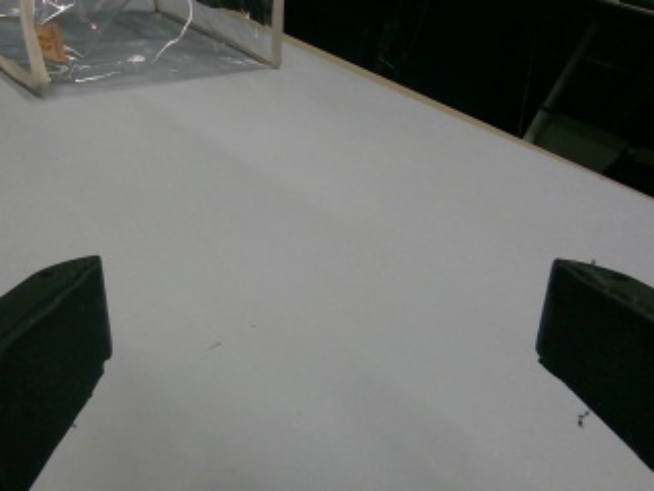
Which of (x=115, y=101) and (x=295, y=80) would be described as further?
(x=295, y=80)

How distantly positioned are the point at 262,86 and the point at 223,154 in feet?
0.476

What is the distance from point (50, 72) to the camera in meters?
0.309

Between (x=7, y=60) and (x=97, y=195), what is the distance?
17.5 cm

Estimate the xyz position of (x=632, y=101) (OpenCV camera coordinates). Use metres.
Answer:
(0.873, -0.415, 1.357)

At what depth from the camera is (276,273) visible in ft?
0.707

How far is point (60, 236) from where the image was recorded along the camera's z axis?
197 mm

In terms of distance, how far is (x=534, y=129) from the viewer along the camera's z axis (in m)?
1.612

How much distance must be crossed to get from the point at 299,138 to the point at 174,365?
0.735ft

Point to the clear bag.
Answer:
(107, 41)

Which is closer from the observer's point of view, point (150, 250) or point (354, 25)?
point (150, 250)

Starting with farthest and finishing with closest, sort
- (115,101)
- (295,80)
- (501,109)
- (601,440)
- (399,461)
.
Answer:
(501,109), (295,80), (115,101), (601,440), (399,461)

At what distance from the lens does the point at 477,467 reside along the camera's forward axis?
16.2cm

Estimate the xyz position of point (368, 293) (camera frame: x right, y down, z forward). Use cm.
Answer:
(2.0, 2.4, 22.1)

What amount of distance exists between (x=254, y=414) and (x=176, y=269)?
3.15 inches

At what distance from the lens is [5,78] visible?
304 millimetres

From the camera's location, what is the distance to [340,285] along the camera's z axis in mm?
221

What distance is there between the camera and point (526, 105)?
5.402 ft
